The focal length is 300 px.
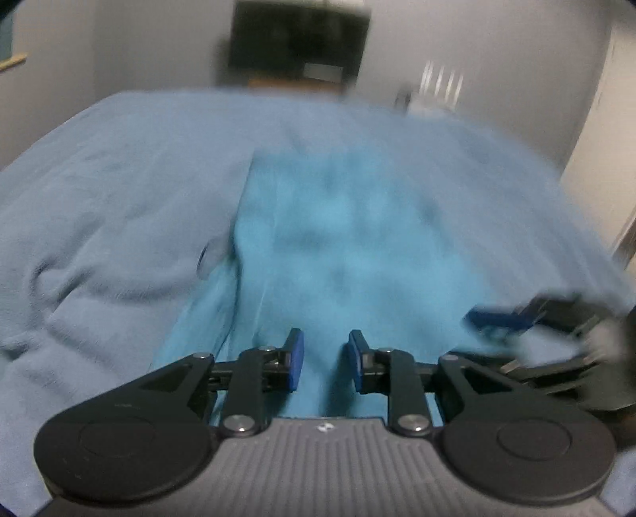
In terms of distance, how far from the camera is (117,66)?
1353 millimetres

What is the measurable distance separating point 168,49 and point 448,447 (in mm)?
2231

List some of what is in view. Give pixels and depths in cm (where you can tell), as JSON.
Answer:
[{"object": "paler blue blanket", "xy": [111, 191], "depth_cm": 36.1}, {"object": "garment", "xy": [341, 238]}, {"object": "dark screen", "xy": [298, 35], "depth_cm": 132.7}]

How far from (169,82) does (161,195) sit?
1.821 meters

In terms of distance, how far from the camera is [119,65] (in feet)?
4.449

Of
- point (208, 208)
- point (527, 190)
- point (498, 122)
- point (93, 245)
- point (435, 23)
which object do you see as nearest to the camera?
point (93, 245)

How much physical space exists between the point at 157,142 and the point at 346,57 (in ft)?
4.761

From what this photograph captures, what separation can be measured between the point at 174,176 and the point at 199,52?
170.4 cm

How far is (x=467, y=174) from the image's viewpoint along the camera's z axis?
63.1 cm

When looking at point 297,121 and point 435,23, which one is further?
point 435,23

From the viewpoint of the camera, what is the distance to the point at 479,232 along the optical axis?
45.6 centimetres

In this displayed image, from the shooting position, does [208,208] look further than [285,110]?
No

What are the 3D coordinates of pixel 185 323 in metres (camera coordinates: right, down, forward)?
(-0.093, 0.037, 0.188)

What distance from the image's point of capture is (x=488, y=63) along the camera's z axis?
4.960ft

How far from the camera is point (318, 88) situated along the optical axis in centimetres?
152.3

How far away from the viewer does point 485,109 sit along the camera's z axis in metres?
1.757

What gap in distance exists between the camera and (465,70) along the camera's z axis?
5.154ft

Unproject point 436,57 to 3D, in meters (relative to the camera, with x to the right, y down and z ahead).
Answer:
(0.761, -1.402, 1.521)
